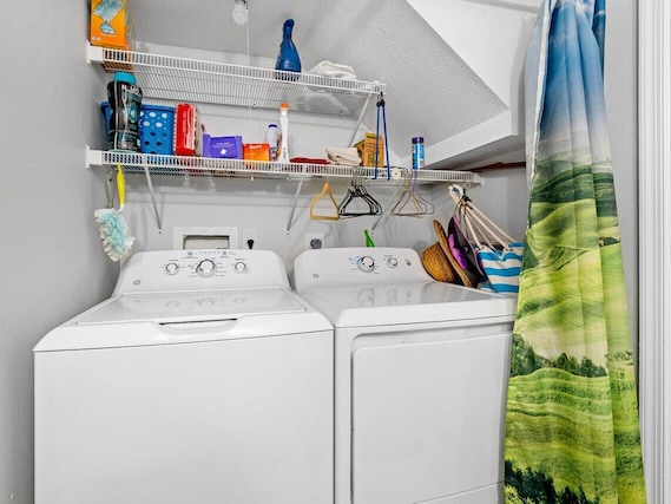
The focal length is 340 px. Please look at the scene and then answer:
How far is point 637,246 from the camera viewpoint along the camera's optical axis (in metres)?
1.09

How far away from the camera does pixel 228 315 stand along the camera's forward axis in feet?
2.99

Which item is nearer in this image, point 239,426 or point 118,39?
point 239,426

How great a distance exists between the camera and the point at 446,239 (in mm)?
1613

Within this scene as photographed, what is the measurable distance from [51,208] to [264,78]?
939 millimetres

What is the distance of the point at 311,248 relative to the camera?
1886mm

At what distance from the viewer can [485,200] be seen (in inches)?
71.5

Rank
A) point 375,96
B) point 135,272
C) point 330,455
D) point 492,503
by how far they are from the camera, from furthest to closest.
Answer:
1. point 375,96
2. point 135,272
3. point 492,503
4. point 330,455

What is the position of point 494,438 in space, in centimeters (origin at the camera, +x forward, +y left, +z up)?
(110, -50, -58)

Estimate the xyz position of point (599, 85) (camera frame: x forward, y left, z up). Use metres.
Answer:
(1.05, -0.77, 0.49)

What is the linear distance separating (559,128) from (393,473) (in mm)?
1132

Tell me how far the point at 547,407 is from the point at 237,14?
5.79 feet

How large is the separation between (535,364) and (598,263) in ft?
1.10

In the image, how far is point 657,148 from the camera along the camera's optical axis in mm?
1032

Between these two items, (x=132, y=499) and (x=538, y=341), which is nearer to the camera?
(x=132, y=499)

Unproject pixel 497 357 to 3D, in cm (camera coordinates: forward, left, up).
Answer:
(110, -50, -33)

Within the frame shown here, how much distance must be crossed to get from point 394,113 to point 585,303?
1.24 meters

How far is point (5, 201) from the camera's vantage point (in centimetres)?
72

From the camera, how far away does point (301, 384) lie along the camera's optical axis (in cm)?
89

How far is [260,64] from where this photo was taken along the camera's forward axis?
5.94 feet

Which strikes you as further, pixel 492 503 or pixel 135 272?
pixel 135 272

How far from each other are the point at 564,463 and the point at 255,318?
99 centimetres

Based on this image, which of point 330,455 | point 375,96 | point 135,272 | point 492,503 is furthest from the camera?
point 375,96
